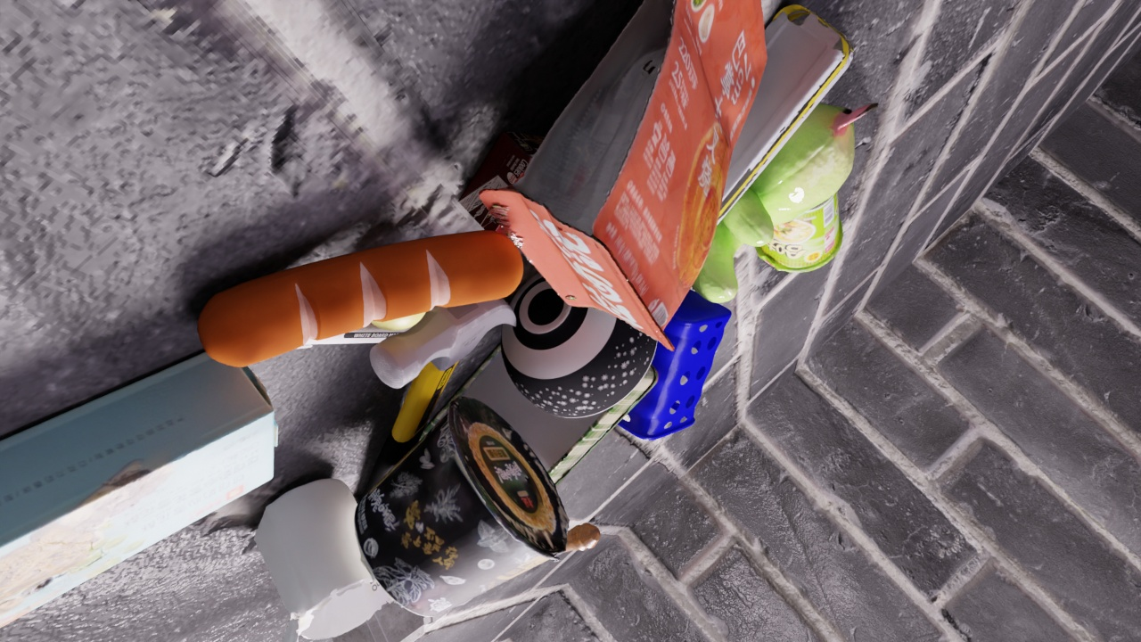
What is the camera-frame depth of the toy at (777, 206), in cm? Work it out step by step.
Opposite edges: (871, 103), (705, 299)
Actual size across the view ≈ 21.6 cm
Size in pixels = √((871 − 705)² + (299 − 103)²) = 257 px
Focal length ≈ 820 px
Depth = focal length × actual size / size in pixels = 820 × 21.6 / 257 = 68.9 cm
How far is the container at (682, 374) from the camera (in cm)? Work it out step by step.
Opposite edges: (714, 302), (648, 440)
Actual size across the view ≈ 13.4 cm
Size in pixels = √((714 − 648)² + (440 − 302)²) = 153 px
Depth = focal length × actual size / size in pixels = 820 × 13.4 / 153 = 71.8 cm
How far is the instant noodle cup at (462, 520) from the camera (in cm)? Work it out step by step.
Opposite edges: (362, 553), (542, 462)
Actual size across the view ≈ 14.8 cm
Size in pixels = √((542 − 362)² + (553 − 462)²) = 202 px
Depth = focal length × actual size / size in pixels = 820 × 14.8 / 202 = 60.1 cm
